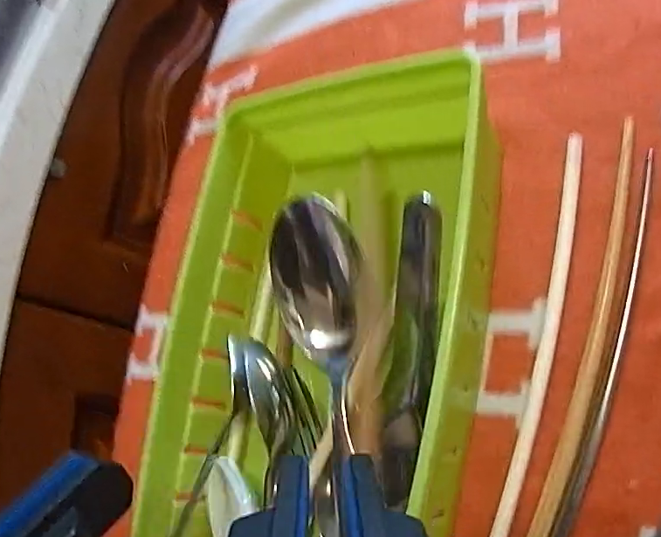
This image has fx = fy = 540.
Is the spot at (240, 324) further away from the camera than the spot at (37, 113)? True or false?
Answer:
False
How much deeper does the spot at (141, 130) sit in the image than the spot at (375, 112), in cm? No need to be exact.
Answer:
20 centimeters
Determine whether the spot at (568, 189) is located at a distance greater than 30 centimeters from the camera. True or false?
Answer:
False
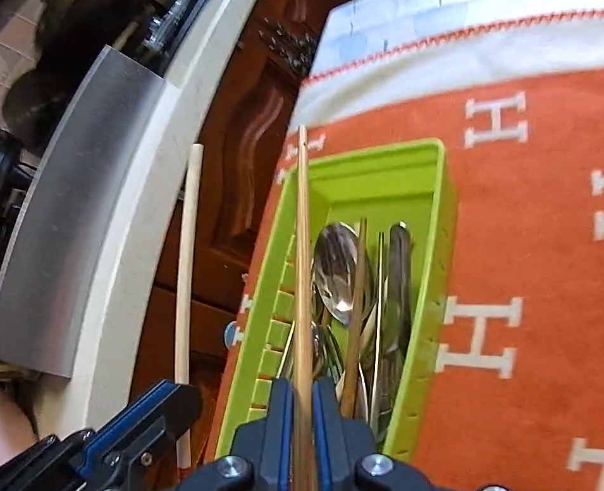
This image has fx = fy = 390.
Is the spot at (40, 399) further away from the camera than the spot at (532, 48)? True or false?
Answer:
True
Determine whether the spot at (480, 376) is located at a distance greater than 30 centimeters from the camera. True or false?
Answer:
False
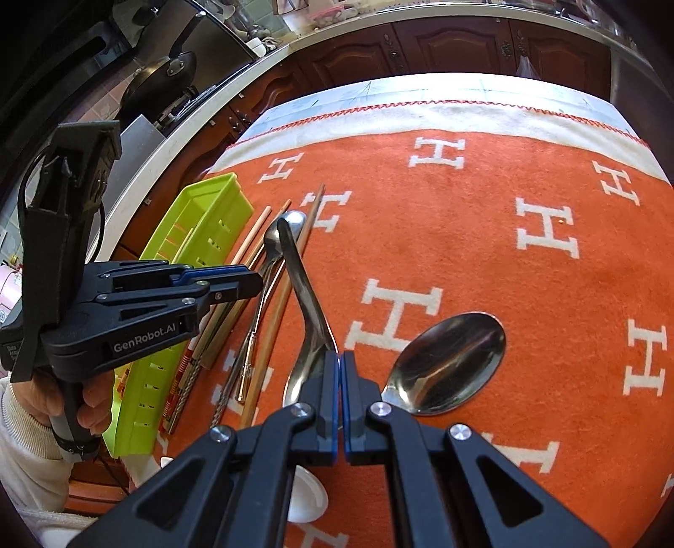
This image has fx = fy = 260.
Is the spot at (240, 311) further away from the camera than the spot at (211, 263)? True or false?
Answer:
False
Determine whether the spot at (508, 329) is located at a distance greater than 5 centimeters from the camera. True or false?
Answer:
True
